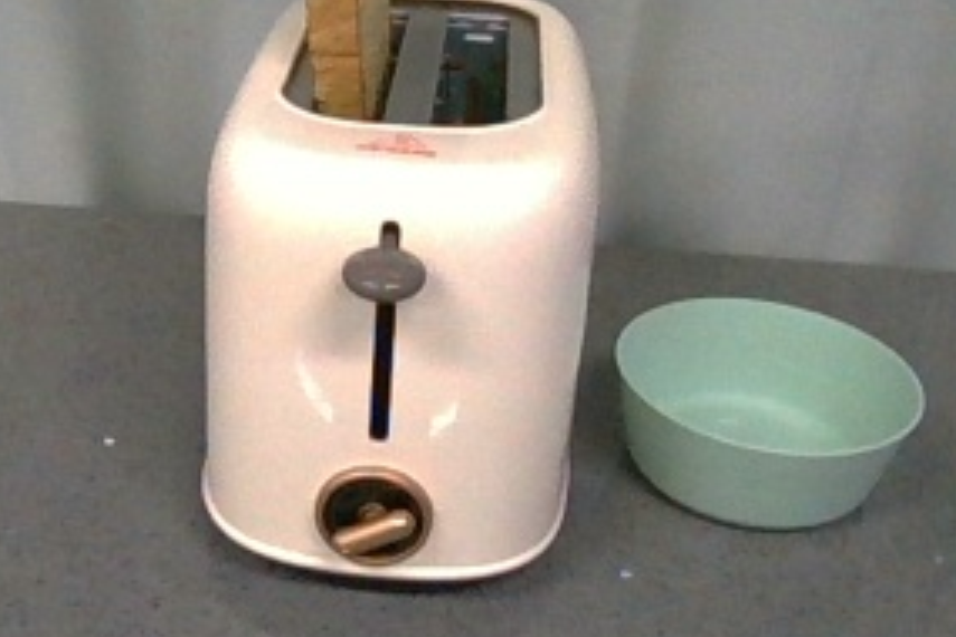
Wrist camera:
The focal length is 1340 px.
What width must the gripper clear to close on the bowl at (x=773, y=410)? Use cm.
11.5 cm

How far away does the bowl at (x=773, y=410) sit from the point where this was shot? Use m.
0.587 m

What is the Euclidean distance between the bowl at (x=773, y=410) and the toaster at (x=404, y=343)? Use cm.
24.5 cm

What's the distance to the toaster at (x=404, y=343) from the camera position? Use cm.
41.6 cm

